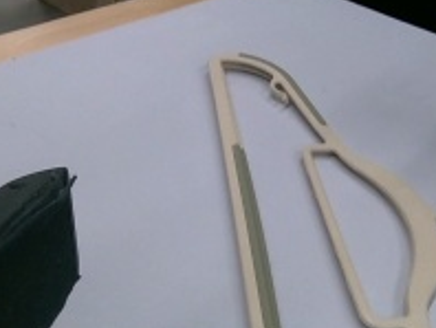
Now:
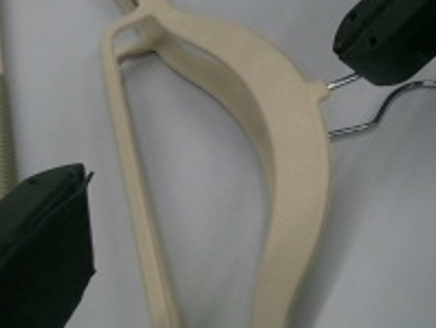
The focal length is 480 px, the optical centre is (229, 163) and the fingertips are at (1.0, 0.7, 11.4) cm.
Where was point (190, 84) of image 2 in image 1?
[359, 177]
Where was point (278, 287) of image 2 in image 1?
[425, 284]
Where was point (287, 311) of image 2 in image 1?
[428, 300]
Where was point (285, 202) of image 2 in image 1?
[420, 248]
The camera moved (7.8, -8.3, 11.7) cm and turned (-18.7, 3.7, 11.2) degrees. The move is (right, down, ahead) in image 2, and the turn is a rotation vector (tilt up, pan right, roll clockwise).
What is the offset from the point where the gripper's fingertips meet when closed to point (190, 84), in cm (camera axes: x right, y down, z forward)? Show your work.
In image 1: (359, 177)
Lens distortion: small
Without the rotation = (359, 177) rotated by (18.7, -3.7, -11.2) degrees = (317, -6)
Disparity in x = 317 − 190 = 127 px
Pixels from centre = 317 − 229 = 88 px
Depth = (focal length × move right − pixels from centre × move ahead) ÷ disparity = (480 × 7.8 − 88 × 11.7) ÷ 127 = (3744 − 1029.6) ÷ 127 = 2714.4 ÷ 127 = 21.4 cm
Right of the camera = (x − centre x) × depth ÷ focal length = (190 − 229) × 21.4 ÷ 480 = -1.7 cm
Down from the camera = (y − centre y) × depth ÷ focal length = (84 − 163) × 21.4 ÷ 480 = -3.5 cm
Offset = (right, down, depth) − fingertips = (-1.7, -3.5, 21.4) − (1.0, 0.7, 11.4) = (-2.7, -4.2, 10.0) cm
Between the fingers? no
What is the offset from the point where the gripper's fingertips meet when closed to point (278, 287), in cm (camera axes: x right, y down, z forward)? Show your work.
In image 1: (425, 284)
Lens distortion: small
Without the rotation = (425, 284) rotated by (18.7, -3.7, -11.2) degrees = (391, 89)
Disparity in y = 89 − 287 = -198 px
Pixels from centre = 89 − 163 = -74 px
Depth = (focal length × move down − pixels from centre × move ahead) ÷ disparity = (480 × (-8.3) − (-74) × 11.7) ÷ (-198) = (-3984 − (-865.8)) ÷ (-198) = -3118.2 ÷ (-198) = 15.7 cm
Right of the camera = (x − centre x) × depth ÷ focal length = (278 − 229) × 15.7 ÷ 480 = 1.6 cm
Down from the camera = (y − centre y) × depth ÷ focal length = (287 − 163) × 15.7 ÷ 480 = 4.1 cm
Offset = (right, down, depth) − fingertips = (1.6, 4.1, 15.7) − (1.0, 0.7, 11.4) = (0.6, 3.4, 4.3) cm
Between the fingers? no
